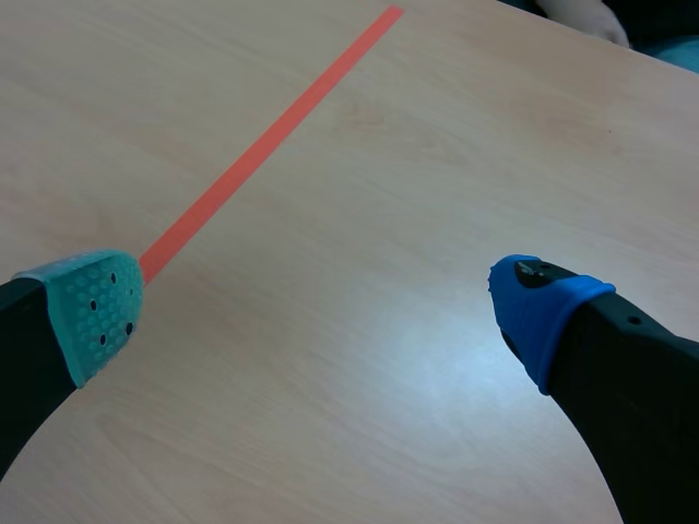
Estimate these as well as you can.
From the camera, how far is the surface at 593,479? Answer in a sentence.
From where the picture was taken, the surface at 593,479 is about 10.9 in away.
Please compare the surface at 634,276 and the surface at 652,449 and say which is nearer to the camera. Answer in a sentence.
Of the surface at 634,276 and the surface at 652,449, the lower depth value goes to the surface at 652,449.
Please report how much more distance separates the camera from the surface at 351,19 than from the surface at 664,432. Answer in a sentence.
The surface at 351,19 is more remote from the camera than the surface at 664,432 by 17.1 in.
how far away is the surface at 351,19 from the surface at 634,276
Answer in a sentence.
Measured in 3D, the distance from the surface at 634,276 to the surface at 351,19 is 16.0 in.
am i right that the surface at 584,416 is further from camera than the surface at 364,272
True or false?
False.
How far is the surface at 364,272 located from the surface at 584,416? Answer in a sentence.
The distance of the surface at 364,272 from the surface at 584,416 is about 10.2 in.
What is the Euclidean distance between the surface at 593,479 and the surface at 652,449? Answer in a sentence.
The vector from the surface at 593,479 to the surface at 652,449 has a length of 10.5 in.
